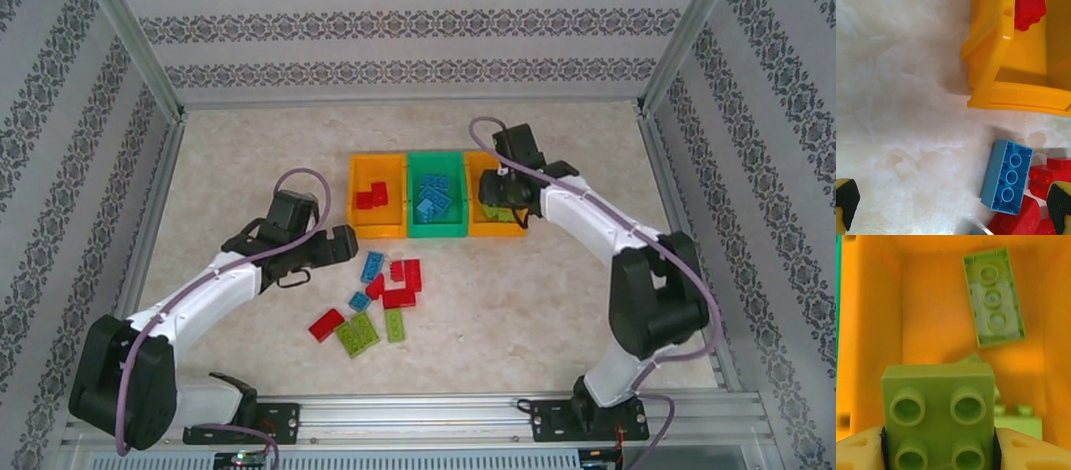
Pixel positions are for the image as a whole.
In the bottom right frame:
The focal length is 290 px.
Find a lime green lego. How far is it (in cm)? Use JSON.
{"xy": [938, 412], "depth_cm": 7.9}
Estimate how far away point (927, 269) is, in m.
0.214
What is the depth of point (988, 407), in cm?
7.8
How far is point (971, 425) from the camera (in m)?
0.080
